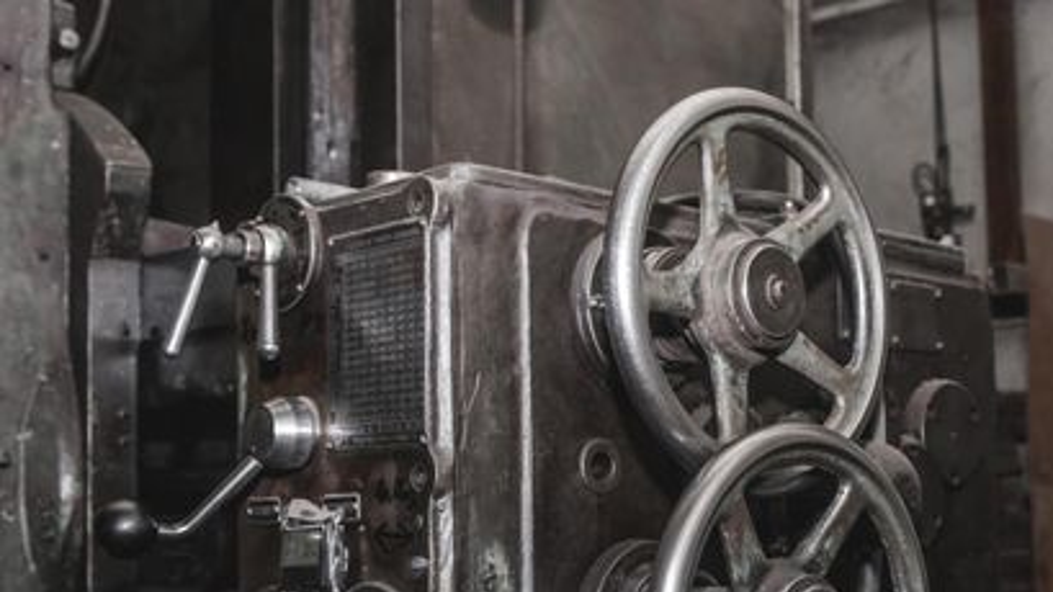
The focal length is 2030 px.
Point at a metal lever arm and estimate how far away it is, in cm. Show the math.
Location: (266, 451)
Edges: (104, 546), (317, 413)
Apparent size = sqrt((317 - 104)^2 + (546 - 413)^2) = 251 px
True size: about 16.1 cm
Depth = focal length * true size / apparent size = 2030 * 16.1 / 251 = 130.2 cm
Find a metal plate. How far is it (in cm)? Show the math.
Location: (377, 335)
Edges: (374, 446), (382, 227)
Apparent size = sqrt((382 - 374)^2 + (446 - 227)^2) = 219 px
True size: about 13.6 cm
Depth = focal length * true size / apparent size = 2030 * 13.6 / 219 = 126.1 cm
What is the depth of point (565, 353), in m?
1.275
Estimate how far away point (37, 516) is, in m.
1.494
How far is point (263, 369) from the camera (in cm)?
134.2
